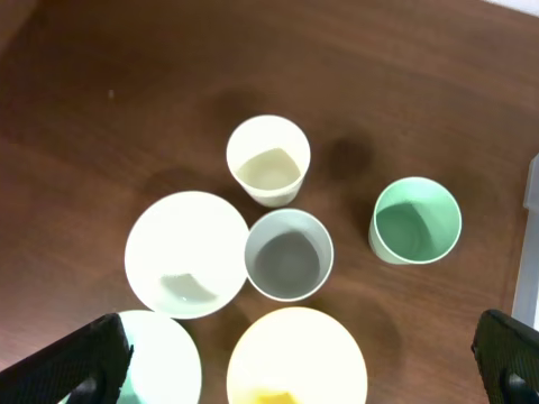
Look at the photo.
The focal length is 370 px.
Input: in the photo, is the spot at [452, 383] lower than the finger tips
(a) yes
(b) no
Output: (a) yes
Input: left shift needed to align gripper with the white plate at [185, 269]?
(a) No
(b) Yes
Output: (b) Yes
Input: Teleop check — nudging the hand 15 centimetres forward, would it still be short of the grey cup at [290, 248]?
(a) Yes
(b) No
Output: (a) Yes
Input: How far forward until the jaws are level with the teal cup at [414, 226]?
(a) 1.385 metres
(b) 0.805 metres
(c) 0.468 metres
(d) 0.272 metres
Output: (d) 0.272 metres
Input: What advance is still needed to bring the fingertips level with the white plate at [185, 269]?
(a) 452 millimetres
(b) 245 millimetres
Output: (b) 245 millimetres
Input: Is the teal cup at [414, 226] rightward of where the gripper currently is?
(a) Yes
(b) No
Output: (a) Yes
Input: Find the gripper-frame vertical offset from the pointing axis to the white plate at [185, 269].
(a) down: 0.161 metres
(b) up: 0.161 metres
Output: (a) down: 0.161 metres
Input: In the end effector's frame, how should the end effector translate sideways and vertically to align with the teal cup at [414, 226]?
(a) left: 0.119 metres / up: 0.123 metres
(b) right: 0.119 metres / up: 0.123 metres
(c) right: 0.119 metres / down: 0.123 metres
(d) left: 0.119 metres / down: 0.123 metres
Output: (c) right: 0.119 metres / down: 0.123 metres
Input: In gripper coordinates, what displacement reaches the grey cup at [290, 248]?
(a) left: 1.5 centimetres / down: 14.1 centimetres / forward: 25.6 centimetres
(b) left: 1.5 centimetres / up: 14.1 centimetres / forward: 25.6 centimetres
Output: (a) left: 1.5 centimetres / down: 14.1 centimetres / forward: 25.6 centimetres
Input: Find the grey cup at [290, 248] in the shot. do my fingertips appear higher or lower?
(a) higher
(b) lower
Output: (b) lower
